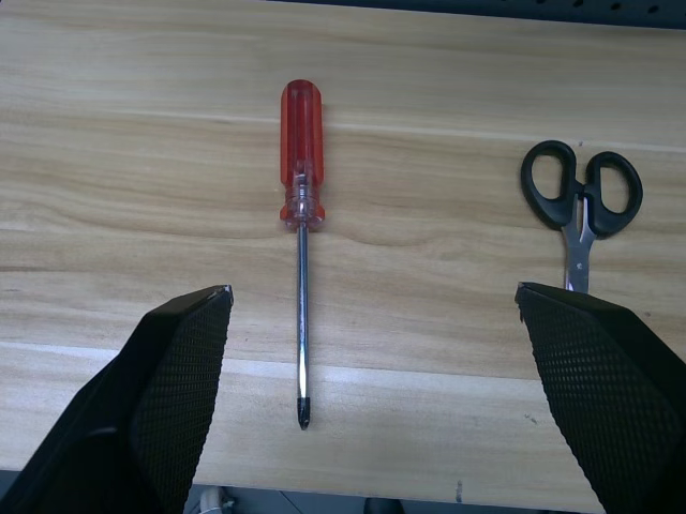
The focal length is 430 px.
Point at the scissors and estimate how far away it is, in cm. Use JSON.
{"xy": [601, 222], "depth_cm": 23.3}
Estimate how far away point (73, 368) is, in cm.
20.8
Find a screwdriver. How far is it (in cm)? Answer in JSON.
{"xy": [301, 99], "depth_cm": 25.2}
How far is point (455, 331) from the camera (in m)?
0.217
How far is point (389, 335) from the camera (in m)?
0.217
